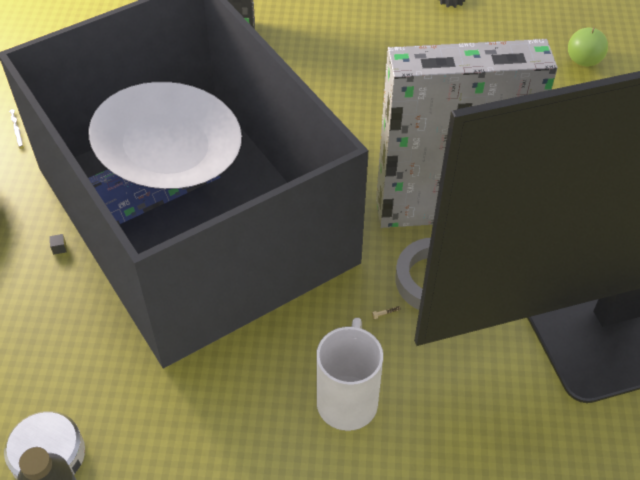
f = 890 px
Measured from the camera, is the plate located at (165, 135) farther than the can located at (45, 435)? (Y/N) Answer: Y.
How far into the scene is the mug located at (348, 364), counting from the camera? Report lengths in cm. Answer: 107.8
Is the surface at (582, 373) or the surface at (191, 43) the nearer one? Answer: surface at (582, 373)
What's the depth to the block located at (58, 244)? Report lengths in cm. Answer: 120.8
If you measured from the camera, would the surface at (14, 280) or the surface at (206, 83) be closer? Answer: surface at (14, 280)
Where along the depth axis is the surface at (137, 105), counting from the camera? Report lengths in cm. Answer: 120.8
